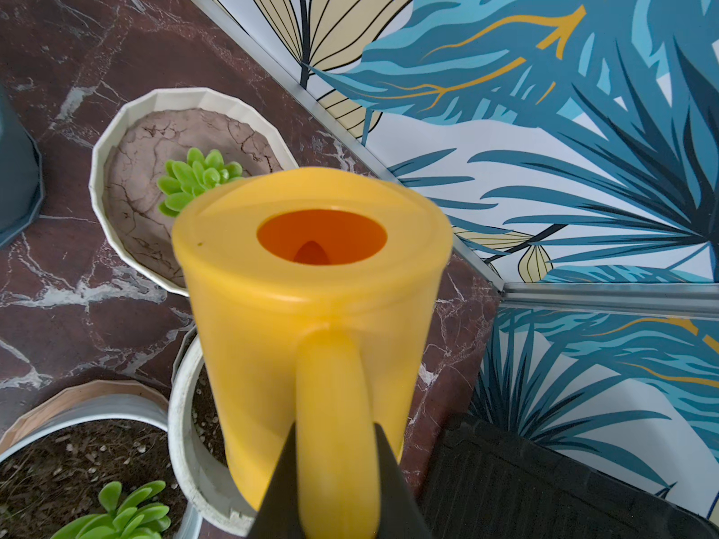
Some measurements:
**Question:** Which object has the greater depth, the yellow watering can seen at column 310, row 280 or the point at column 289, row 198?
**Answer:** The point at column 289, row 198.

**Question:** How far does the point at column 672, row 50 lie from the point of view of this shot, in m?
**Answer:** ~0.244 metres.

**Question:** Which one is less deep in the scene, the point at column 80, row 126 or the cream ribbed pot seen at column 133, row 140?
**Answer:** The cream ribbed pot seen at column 133, row 140.

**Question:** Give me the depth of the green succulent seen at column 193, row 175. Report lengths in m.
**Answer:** ~0.196 metres.

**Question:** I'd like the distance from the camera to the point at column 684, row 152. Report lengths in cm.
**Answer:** ~30.4 centimetres.

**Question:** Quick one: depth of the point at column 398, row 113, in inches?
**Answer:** ~15.1 inches.

